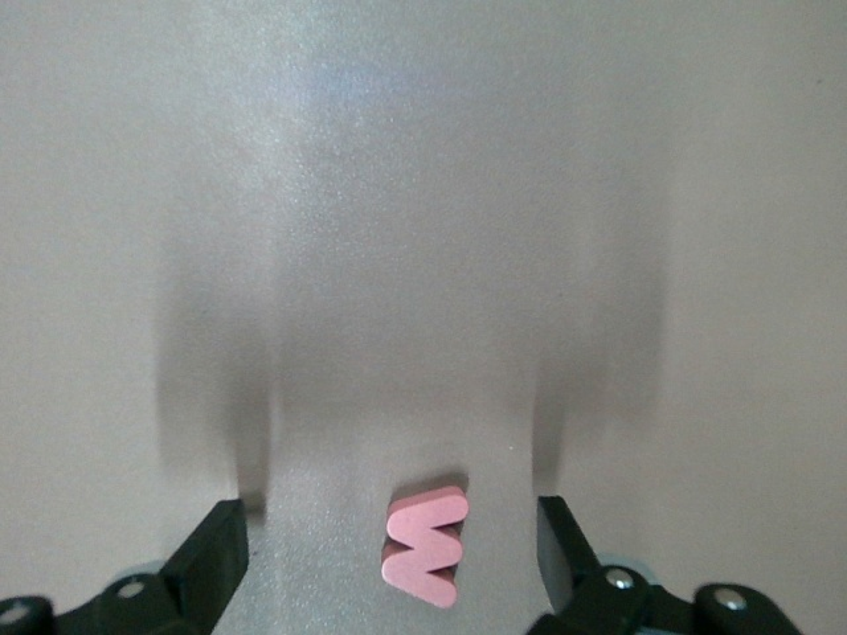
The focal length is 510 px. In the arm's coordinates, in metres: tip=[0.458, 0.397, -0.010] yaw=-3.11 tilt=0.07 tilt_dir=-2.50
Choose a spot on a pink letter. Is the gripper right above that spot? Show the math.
Pink letter: pixel (426, 544)
Going straight down, the gripper lands at: (393, 505)
Gap right in the image ≈ 0.010 m
Gap up in the image ≈ -0.006 m
Image right, in the arm's axes = (cos(yaw), sin(yaw)) = (cos(-3.11), sin(-3.11)) = (-1.000, -0.032)
Image up, in the arm's axes = (-sin(yaw), cos(yaw)) = (0.032, -1.000)
Move = gap right * image right + gap up * image up = 0.010 * (-1.000, -0.032) + (-0.006) * (0.032, -1.000) = (-0.010, 0.006) m
Goal = tip + move = (0.458, 0.397) + (-0.010, 0.006) = (0.448, 0.403) m
Distance to move = sqrt((-0.010)^2 + 0.006^2) = 0.012 m
Lined up (within 0.02 m)? 0.012 < 0.02, so yes
